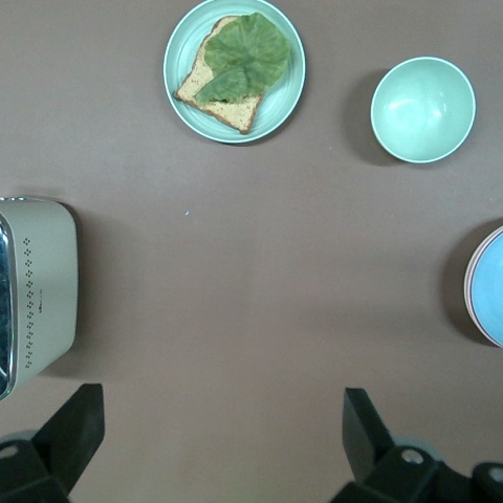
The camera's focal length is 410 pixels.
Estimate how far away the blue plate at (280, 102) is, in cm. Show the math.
Physical span: about 19.9 cm
Edge pixels: (163, 71), (305, 71)
Span in the image = 305 - 163 = 142 px
Distance from the camera = focal length * physical span / span in the image = 410 * 19.9 / 142 = 57.5 cm
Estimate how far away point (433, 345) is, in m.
0.620
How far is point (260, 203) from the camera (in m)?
0.608
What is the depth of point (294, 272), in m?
0.619
